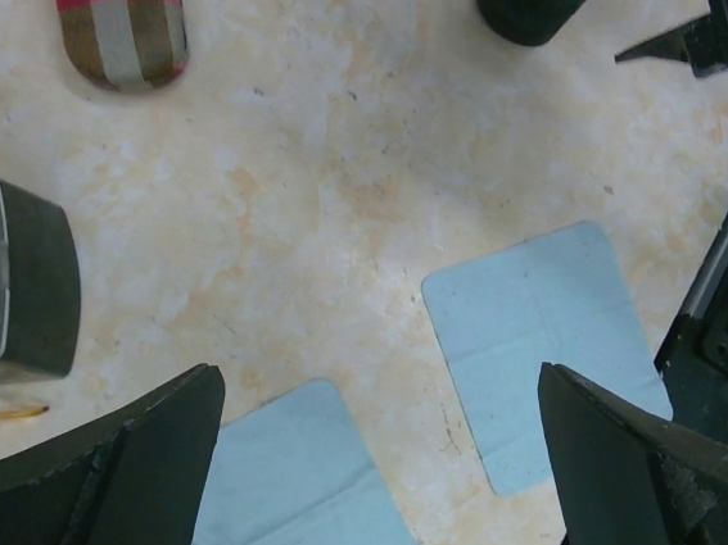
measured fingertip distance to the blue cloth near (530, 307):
8.8 inches
